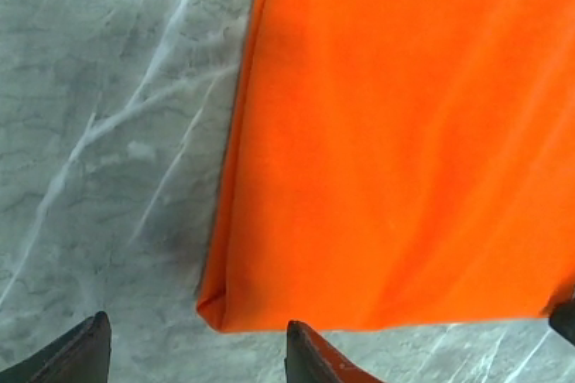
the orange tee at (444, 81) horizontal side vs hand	Right.
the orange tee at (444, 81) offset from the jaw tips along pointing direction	3.3 inches.
